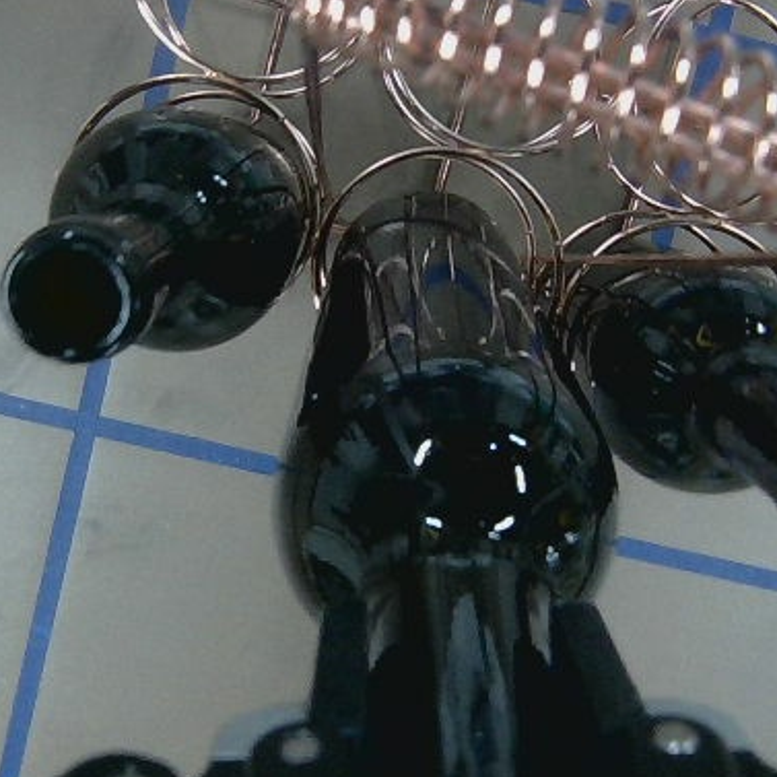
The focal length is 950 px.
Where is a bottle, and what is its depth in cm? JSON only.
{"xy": [170, 246], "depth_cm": 20.4}
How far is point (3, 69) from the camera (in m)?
0.415
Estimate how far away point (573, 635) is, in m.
0.140
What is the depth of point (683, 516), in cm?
45.0
